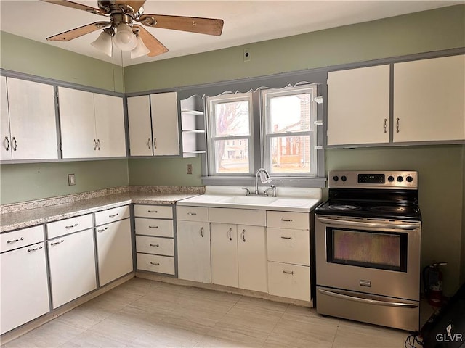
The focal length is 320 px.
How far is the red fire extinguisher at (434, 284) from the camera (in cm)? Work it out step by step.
Opposite edges: (436, 262), (433, 306)
True size ≈ 36.0 cm
Size in pixels = √((436 − 433)² + (306 − 262)²) = 44 px
Distance = focal length × true size / size in pixels = 320 × 36.0 / 44 = 261.8 cm
